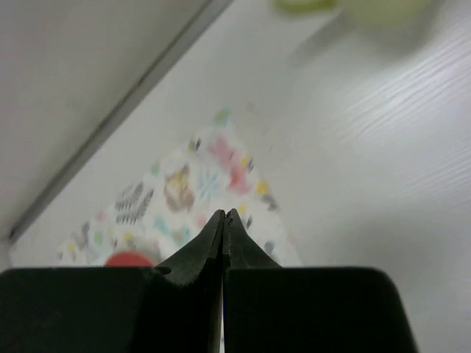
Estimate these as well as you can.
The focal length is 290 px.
Find: distance between gripper tips and the pale yellow-green cup.
Answer:
21.9 cm.
For alignment with the cloth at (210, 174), would you move the gripper left or right?
Answer:
Left.
How far must I push the gripper forward so the fingertips line up with the cloth?
Answer:
16.4 cm.
